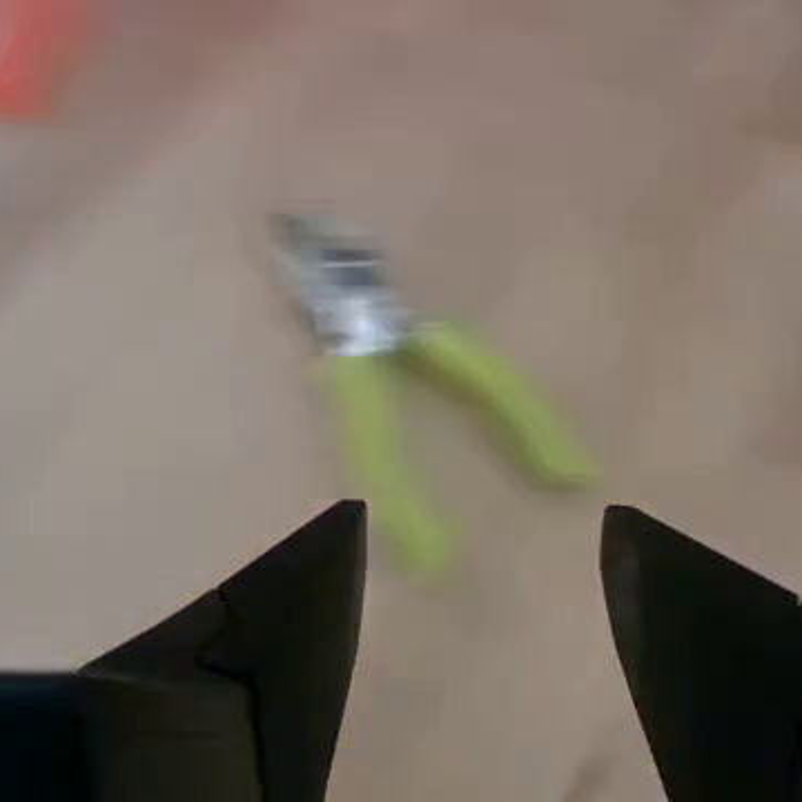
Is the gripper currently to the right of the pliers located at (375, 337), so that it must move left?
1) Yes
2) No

1

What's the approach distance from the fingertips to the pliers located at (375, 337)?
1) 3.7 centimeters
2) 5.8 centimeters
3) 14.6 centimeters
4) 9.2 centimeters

3

